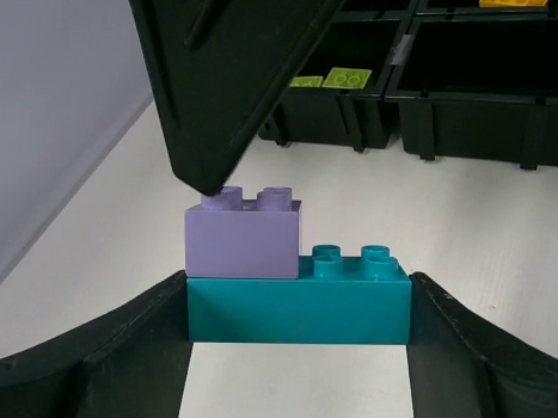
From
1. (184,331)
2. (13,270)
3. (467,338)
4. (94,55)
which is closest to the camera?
(467,338)

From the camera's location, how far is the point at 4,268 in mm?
547

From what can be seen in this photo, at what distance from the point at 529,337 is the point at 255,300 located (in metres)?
0.272

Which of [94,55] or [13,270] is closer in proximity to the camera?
[13,270]

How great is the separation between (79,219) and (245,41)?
0.491 m

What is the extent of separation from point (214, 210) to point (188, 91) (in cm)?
3.3

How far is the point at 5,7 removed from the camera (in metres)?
0.509

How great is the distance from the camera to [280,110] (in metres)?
0.474

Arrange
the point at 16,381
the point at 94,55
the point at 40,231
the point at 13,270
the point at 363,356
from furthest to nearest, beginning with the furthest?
the point at 94,55 > the point at 40,231 > the point at 13,270 > the point at 363,356 > the point at 16,381

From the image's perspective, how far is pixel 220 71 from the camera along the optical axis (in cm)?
10.6

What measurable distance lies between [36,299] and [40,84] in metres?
0.245

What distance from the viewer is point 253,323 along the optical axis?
130mm

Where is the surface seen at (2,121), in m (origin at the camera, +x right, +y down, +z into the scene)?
(-0.298, -0.095, 0.529)

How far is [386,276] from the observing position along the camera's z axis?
12.9 cm

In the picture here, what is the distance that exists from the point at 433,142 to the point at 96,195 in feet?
1.252

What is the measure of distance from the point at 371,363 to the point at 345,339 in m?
0.232

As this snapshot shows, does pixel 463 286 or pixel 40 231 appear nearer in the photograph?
pixel 463 286

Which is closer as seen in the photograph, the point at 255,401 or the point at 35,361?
the point at 35,361

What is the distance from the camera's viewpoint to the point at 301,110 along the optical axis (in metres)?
0.460

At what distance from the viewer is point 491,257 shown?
1.186ft

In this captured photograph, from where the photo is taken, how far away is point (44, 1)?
54.2 cm

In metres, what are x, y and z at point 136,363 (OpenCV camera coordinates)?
(-0.030, 0.033, 0.101)

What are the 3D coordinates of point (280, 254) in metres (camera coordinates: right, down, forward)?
(0.001, 0.013, 0.127)
